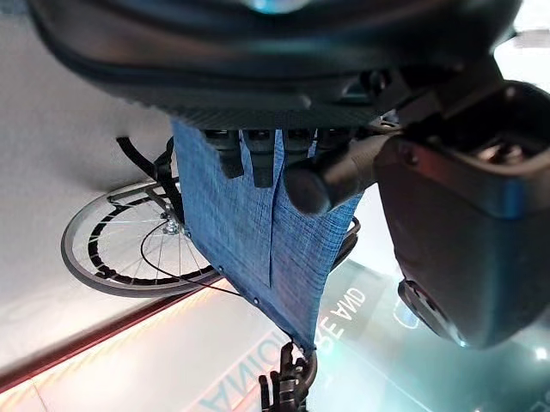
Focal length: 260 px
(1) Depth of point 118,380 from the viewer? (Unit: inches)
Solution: around 40.9in
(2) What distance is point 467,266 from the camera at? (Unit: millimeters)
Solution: around 62mm
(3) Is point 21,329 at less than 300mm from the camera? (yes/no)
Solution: no
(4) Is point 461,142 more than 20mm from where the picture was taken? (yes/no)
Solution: yes
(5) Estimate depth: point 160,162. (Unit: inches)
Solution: around 26.8in
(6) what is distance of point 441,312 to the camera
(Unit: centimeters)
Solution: around 8.0cm
